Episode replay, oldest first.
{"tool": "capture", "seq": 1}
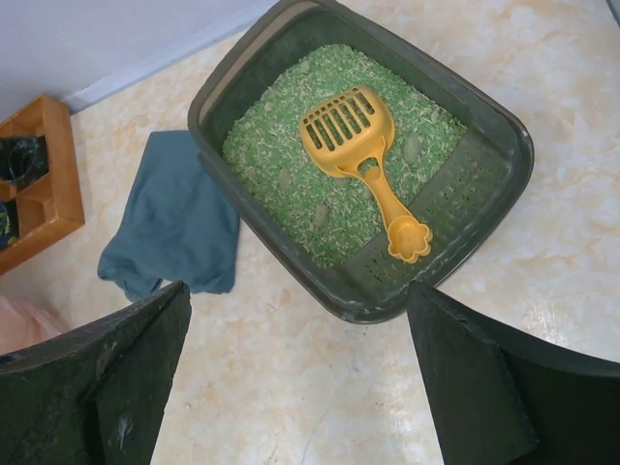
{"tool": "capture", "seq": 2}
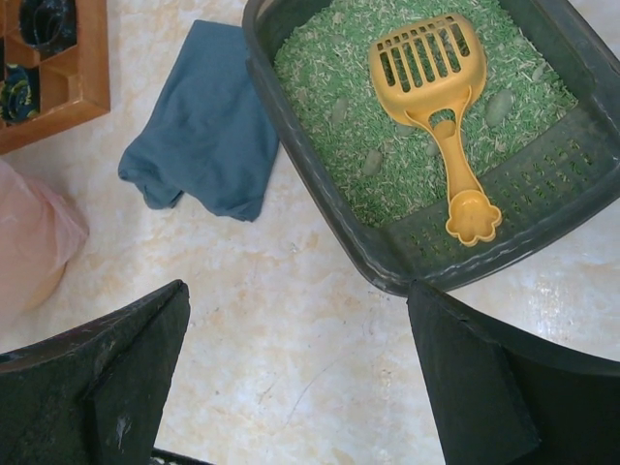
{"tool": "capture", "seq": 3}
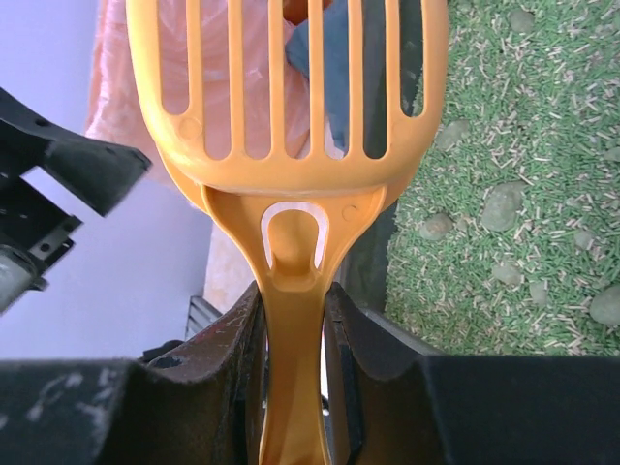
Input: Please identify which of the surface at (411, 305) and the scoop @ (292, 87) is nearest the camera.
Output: surface at (411, 305)
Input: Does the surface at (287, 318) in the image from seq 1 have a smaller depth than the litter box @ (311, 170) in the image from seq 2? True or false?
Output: False
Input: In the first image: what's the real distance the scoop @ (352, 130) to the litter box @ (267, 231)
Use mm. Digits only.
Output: 141
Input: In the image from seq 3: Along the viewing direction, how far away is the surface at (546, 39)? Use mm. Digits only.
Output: 233
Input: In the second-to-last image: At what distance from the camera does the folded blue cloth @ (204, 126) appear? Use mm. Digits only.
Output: 473
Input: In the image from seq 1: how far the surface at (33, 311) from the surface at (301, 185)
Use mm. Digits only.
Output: 435
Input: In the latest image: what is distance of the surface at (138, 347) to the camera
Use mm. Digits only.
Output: 783
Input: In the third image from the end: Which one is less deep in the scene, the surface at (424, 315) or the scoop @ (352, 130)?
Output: surface at (424, 315)
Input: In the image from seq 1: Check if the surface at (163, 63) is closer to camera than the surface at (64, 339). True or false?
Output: False
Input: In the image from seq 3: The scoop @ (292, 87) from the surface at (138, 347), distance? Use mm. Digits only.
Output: 629
